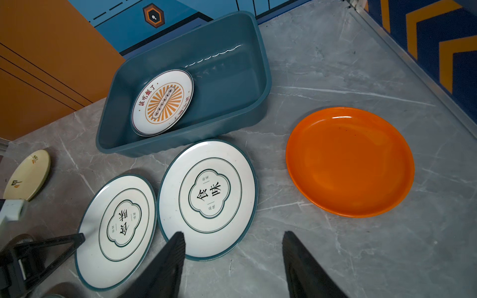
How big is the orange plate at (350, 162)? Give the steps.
True size ≈ 14.8 cm
Opposite edges: (334, 213), (366, 111)
Size in pixels = √((366 − 334)² + (213 − 111)²) = 107 px
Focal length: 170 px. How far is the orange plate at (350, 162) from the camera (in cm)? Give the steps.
Depth = focal length × true size ÷ size in pixels = 170 × 14.8 ÷ 107 = 23.5 cm
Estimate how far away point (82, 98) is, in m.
0.529
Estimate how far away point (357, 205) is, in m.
0.211
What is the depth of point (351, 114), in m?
0.253
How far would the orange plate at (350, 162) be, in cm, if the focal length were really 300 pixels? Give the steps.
Depth = focal length × true size ÷ size in pixels = 300 × 14.8 ÷ 107 = 41.5 cm
